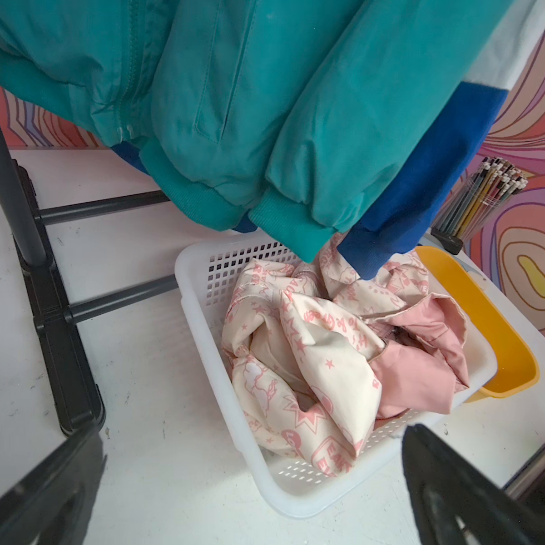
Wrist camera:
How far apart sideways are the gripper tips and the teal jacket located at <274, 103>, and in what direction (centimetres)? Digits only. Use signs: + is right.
+1.7
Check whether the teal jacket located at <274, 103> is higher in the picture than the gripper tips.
yes
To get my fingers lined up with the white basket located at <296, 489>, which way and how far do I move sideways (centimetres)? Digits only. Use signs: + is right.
+3.8
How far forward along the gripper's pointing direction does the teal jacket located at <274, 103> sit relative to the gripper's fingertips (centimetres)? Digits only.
15.1
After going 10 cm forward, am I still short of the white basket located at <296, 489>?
no
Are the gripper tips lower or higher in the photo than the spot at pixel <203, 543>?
higher
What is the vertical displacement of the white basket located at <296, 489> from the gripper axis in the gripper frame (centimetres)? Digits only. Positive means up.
-16.3
